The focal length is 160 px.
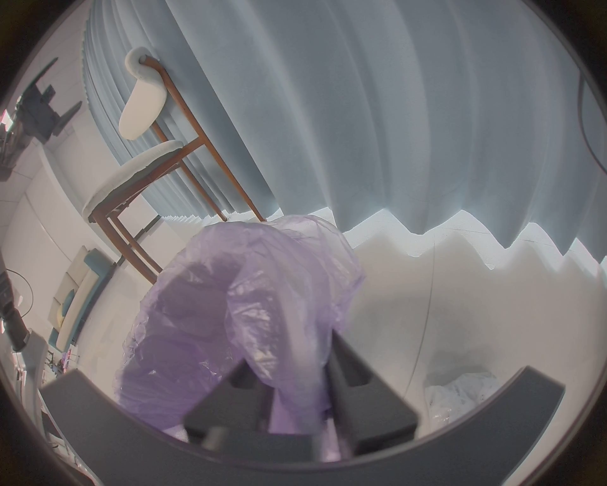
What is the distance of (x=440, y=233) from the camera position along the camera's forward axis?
12.81 inches

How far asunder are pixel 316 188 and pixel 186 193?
2.702 feet

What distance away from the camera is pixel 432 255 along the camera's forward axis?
30.1 centimetres

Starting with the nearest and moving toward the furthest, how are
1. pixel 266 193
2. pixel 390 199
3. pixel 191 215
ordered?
pixel 390 199
pixel 266 193
pixel 191 215

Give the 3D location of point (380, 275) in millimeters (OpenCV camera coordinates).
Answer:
(164, 68, 327)

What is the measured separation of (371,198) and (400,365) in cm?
35.1

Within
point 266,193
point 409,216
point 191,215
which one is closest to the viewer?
point 409,216

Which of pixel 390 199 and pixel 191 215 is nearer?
pixel 390 199

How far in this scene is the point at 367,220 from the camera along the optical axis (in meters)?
0.44

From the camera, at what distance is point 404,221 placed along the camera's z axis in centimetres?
32.4

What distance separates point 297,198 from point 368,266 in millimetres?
294

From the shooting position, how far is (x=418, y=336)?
21.8cm

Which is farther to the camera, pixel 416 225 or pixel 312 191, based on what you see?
pixel 312 191

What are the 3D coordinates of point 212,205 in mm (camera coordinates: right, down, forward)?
(-484, -196, 796)

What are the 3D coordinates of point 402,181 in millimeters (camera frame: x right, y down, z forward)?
(188, -116, 273)

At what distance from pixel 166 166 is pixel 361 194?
1.990 ft

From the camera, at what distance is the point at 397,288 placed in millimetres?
292

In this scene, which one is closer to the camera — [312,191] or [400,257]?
[400,257]

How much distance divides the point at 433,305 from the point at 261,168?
513 millimetres

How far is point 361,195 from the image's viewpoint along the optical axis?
36.2cm

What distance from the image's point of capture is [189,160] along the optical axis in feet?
2.00

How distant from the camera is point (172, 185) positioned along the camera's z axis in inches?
31.42

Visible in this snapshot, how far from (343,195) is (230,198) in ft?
1.91
